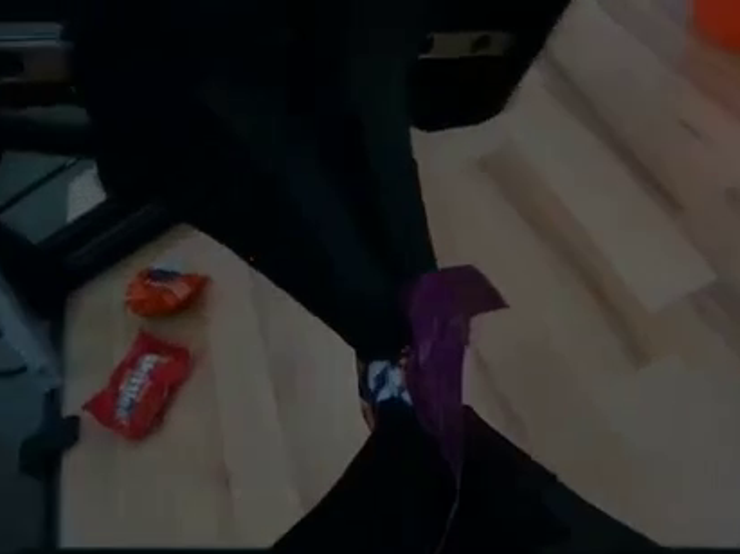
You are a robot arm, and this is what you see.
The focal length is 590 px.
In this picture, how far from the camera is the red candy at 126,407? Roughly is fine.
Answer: Roughly 18 inches.
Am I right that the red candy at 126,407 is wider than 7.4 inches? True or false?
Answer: False.
